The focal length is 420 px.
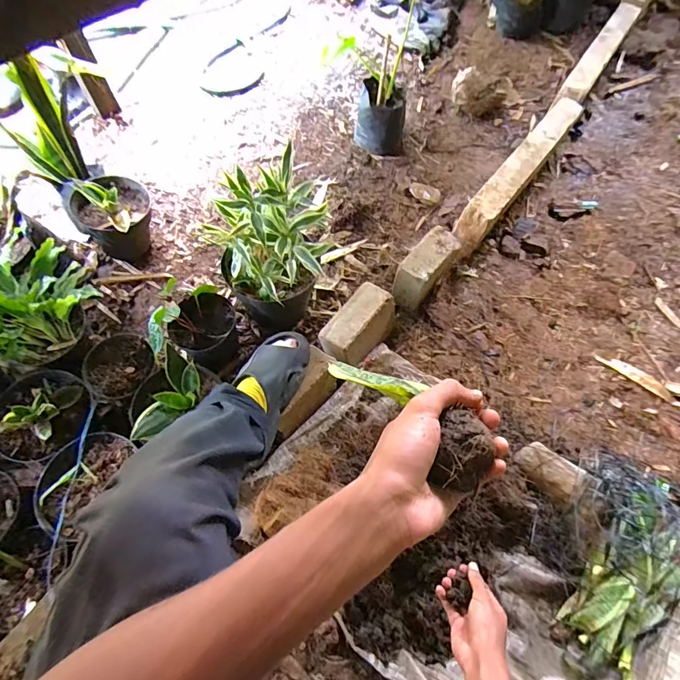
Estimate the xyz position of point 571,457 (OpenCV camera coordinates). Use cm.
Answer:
(51.4, 26.0, 94.1)

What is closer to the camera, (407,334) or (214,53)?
(407,334)

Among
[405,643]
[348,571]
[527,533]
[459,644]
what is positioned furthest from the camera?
[527,533]

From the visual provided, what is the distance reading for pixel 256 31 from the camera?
164.6cm

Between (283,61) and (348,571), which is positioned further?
(283,61)

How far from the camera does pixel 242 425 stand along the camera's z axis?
559 mm

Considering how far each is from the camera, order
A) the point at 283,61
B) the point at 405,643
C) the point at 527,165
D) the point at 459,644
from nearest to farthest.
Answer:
the point at 459,644 < the point at 405,643 < the point at 527,165 < the point at 283,61

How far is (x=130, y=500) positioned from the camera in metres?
0.30

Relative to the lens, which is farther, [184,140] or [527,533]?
[184,140]

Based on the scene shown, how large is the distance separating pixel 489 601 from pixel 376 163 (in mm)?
1220

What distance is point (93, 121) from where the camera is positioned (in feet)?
4.54

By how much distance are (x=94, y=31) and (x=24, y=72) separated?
0.91 m

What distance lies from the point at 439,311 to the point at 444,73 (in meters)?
1.07

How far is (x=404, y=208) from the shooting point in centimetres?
129.5

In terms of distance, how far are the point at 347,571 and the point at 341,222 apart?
1.09 meters

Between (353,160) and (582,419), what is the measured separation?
99.5cm

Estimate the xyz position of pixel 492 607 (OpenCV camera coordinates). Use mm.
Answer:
(200, 353, 558)

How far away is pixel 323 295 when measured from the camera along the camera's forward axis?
1119mm

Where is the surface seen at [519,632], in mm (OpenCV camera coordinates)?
(326, 530, 767)

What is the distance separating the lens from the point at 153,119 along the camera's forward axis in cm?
142.6

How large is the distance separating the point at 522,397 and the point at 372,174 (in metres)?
0.81

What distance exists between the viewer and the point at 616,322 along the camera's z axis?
1136mm

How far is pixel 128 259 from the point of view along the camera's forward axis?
1.15m
